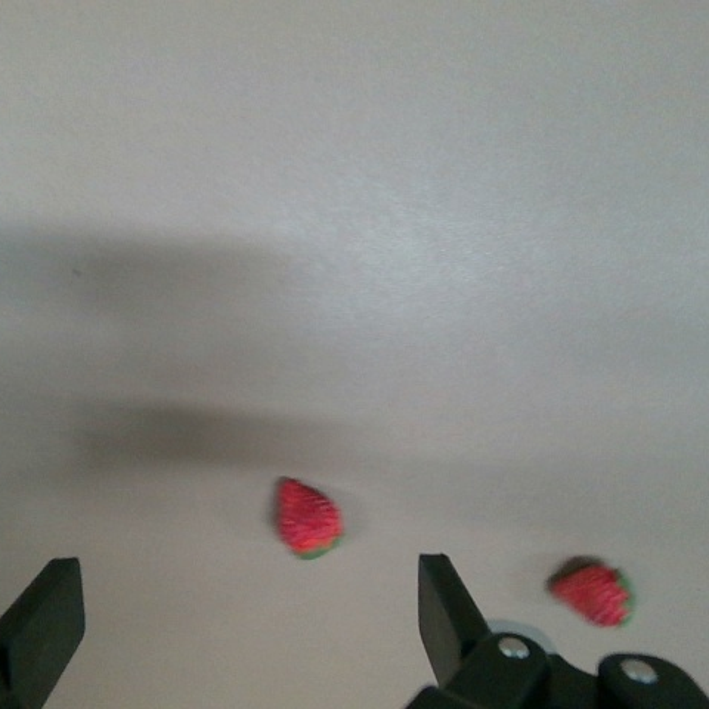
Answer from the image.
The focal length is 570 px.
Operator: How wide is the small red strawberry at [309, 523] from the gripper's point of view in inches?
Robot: To fit around the small red strawberry at [309, 523], the fingers should spread 1.2 in.
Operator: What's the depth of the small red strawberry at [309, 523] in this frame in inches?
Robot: From the lens, the small red strawberry at [309, 523] is about 10.6 in away.
